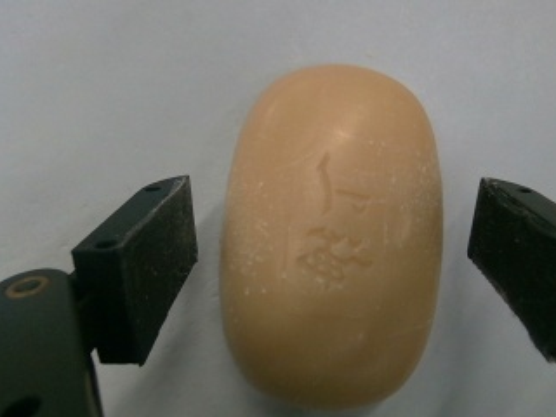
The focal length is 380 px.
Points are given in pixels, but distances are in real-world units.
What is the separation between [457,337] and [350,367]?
0.049m

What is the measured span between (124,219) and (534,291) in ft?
0.286

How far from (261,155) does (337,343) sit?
1.83 inches

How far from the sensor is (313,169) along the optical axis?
8.4 centimetres

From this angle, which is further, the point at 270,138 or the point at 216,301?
the point at 216,301

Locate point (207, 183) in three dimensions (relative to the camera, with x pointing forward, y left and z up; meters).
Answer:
(0.120, 0.022, 0.008)

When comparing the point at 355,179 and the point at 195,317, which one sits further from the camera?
the point at 195,317

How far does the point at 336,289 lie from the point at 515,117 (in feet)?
0.305

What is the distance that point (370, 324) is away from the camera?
0.080 m

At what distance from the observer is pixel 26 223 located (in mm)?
119

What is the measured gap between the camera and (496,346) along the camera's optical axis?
109mm

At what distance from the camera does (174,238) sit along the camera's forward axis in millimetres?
91

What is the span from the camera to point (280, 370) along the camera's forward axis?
0.083 metres

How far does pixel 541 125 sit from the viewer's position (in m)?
0.120

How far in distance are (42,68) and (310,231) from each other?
0.108 m

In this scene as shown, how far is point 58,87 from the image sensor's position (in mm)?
126

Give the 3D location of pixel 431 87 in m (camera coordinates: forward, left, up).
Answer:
(0.123, -0.052, 0.041)

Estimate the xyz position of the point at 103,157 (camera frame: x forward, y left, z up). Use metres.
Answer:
(0.122, 0.054, 0.016)

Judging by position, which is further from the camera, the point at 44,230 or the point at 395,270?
the point at 44,230

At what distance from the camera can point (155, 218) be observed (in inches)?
3.28

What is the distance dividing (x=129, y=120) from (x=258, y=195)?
0.061 m
